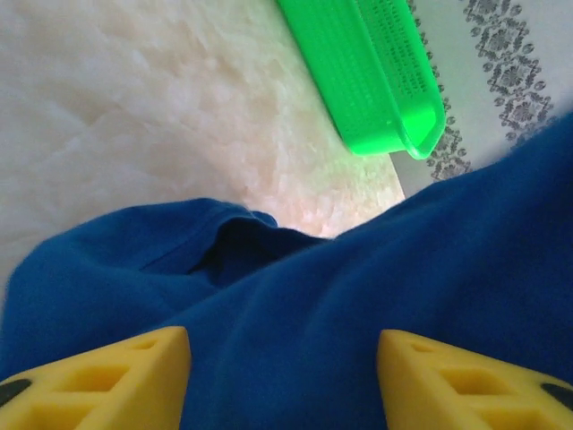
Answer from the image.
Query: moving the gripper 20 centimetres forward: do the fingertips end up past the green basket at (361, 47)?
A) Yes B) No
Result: B) No
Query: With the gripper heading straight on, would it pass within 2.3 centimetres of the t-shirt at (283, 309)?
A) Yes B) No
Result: A) Yes
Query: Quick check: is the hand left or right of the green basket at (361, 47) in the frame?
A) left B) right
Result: A) left
